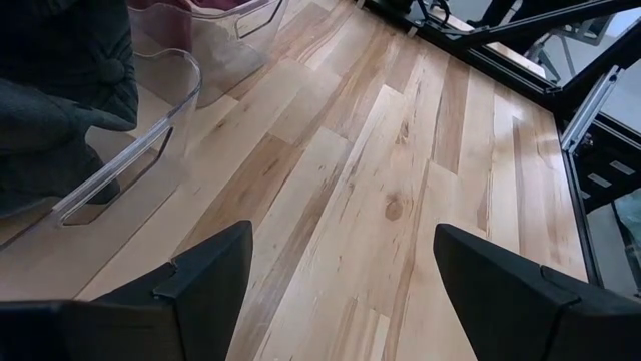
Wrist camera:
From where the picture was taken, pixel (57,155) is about 150 millimetres away.
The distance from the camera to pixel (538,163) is 493 millimetres.
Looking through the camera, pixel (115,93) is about 202 millimetres away.
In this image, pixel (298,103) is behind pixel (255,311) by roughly 144 millimetres.
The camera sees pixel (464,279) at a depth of 89 millimetres.
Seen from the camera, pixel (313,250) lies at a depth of 281 millimetres.
